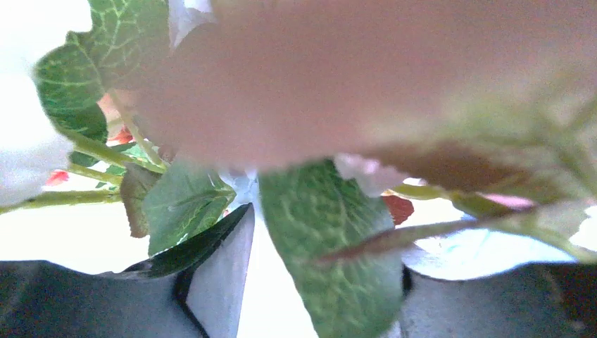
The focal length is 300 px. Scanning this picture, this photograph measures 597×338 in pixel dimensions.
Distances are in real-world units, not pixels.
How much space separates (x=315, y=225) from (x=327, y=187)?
0.035 feet

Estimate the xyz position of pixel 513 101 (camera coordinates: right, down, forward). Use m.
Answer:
(0.046, -0.015, 0.065)

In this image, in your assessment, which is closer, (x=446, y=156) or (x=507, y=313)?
(x=507, y=313)

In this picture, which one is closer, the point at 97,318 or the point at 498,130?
the point at 97,318

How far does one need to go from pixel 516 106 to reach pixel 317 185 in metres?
0.048

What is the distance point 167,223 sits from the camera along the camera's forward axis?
0.099 metres

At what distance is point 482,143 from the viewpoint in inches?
2.74

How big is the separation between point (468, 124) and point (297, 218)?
0.045 m

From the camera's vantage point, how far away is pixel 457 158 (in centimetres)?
7.2

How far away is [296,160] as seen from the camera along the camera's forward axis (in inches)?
3.10

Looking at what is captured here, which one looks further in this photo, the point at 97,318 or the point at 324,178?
the point at 324,178

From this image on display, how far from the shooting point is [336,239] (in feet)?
0.257

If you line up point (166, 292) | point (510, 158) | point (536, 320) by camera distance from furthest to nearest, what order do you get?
point (510, 158) → point (166, 292) → point (536, 320)

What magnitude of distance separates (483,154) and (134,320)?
0.256 ft

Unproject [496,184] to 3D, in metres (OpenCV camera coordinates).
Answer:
(0.049, 0.003, 0.075)

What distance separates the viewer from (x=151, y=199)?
0.093m

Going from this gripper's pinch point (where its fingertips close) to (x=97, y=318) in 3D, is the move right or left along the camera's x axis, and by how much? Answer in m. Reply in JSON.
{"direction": "left", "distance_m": 0.023}

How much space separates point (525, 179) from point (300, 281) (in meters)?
0.060

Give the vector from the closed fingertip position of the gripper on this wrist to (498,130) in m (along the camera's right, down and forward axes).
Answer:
(0.047, -0.028, -0.081)

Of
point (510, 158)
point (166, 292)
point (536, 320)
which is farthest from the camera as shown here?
point (510, 158)

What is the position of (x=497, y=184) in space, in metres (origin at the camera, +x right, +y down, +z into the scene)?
(0.049, 0.003, 0.075)

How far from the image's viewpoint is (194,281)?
62 mm

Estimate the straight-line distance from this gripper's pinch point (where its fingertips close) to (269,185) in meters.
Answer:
0.071

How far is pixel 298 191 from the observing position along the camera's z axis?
0.078 meters

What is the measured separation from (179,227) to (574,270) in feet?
0.334

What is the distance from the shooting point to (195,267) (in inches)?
2.75
